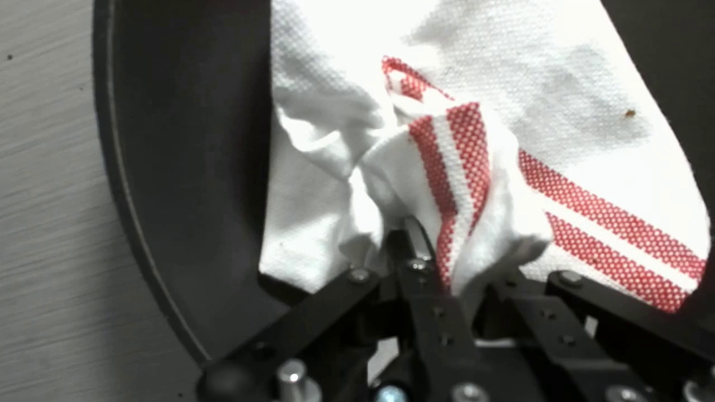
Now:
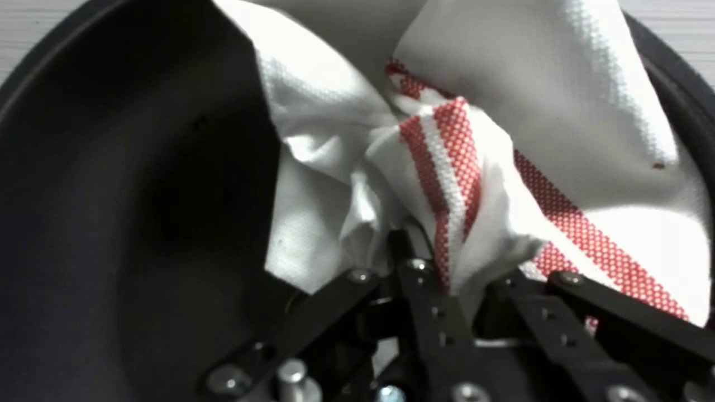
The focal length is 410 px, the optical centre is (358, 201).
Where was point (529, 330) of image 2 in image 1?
on the gripper
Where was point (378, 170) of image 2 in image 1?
moved
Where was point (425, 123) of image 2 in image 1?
moved
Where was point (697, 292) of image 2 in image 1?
out of view
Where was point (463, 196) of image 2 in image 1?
moved
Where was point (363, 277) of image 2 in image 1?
on the gripper
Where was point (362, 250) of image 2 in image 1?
moved
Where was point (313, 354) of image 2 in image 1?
on the gripper
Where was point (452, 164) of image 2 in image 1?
moved
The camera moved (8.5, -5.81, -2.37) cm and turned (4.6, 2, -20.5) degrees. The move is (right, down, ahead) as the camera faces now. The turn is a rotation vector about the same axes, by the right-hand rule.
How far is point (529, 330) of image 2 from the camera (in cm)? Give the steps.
Match in image 1: it moves with the camera, so can't triangulate
Estimated depth ≈ 9.5 cm
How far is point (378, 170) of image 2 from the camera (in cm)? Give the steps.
Match in image 1: it moved, so can't triangulate
Estimated depth ≈ 15.8 cm
